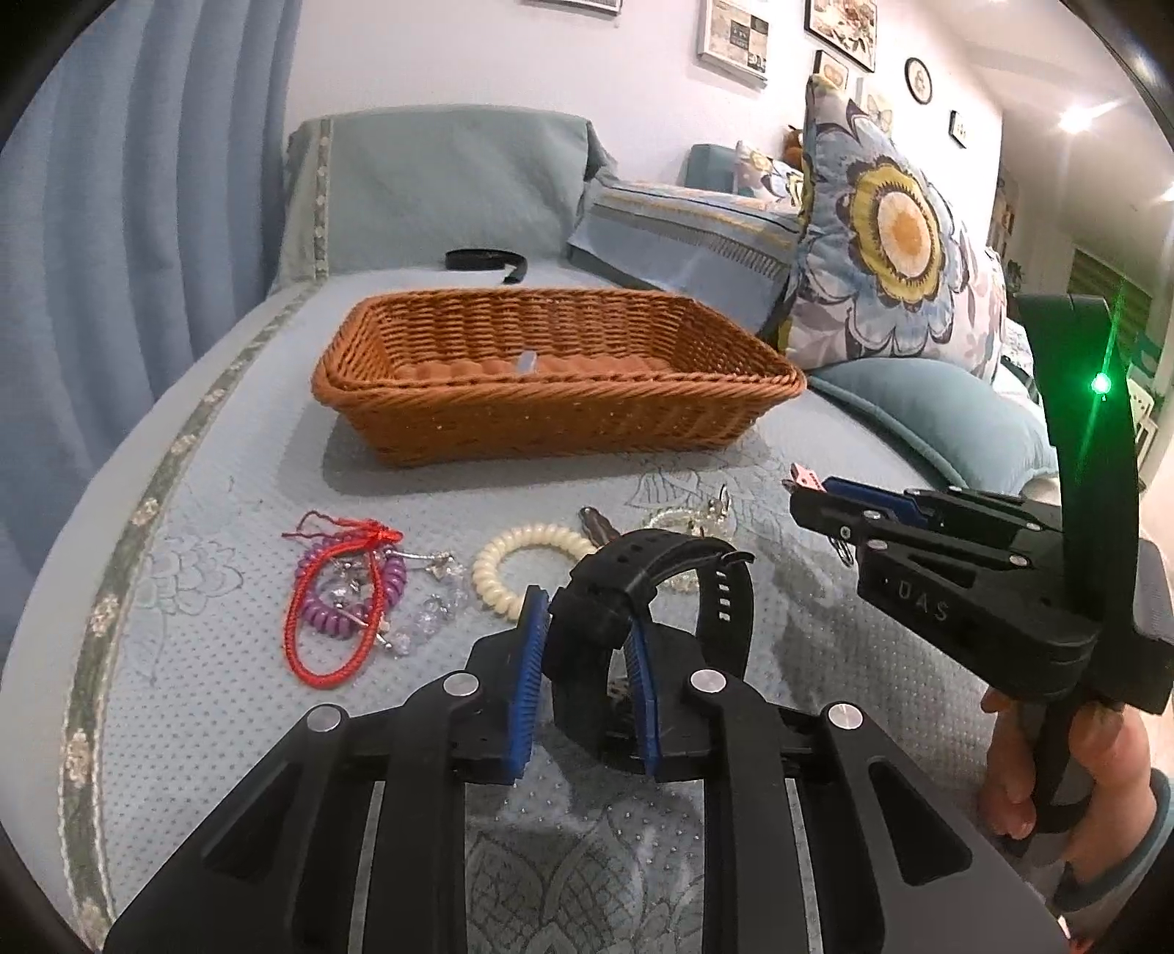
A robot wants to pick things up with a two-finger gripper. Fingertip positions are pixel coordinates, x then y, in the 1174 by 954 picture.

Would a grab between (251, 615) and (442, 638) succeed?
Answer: Yes

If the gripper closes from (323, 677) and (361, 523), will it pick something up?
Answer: No

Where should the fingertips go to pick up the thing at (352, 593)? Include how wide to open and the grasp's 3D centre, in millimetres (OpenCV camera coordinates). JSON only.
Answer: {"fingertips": [[269, 571], [433, 609]], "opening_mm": 85, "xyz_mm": [-104, 44, 168]}

